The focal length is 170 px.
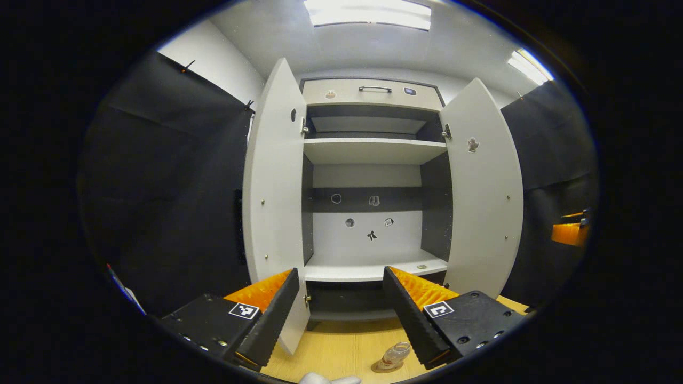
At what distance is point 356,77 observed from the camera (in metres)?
0.475

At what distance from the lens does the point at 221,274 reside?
0.665 metres

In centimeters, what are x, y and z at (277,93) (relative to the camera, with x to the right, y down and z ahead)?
(-12.5, -21.3, 24.7)

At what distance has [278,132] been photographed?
11.08 inches

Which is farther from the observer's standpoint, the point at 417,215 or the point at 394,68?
the point at 394,68

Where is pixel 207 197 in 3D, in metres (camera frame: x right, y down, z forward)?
(-0.691, 0.013, 0.666)

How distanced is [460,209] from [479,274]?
229 millimetres

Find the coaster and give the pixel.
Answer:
(379, 368)

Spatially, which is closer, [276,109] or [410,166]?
[276,109]

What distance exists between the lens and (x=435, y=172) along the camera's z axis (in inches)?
23.41

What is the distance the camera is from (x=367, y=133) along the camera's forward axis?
28.09 inches

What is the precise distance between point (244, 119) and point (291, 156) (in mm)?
865

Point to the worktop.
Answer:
(336, 352)

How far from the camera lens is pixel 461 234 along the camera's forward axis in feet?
1.340

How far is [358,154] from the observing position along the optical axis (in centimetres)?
59.4

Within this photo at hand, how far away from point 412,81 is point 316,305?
1.018 meters

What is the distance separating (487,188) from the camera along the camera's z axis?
0.309 m

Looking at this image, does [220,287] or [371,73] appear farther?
[371,73]

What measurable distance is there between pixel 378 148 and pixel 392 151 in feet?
0.202
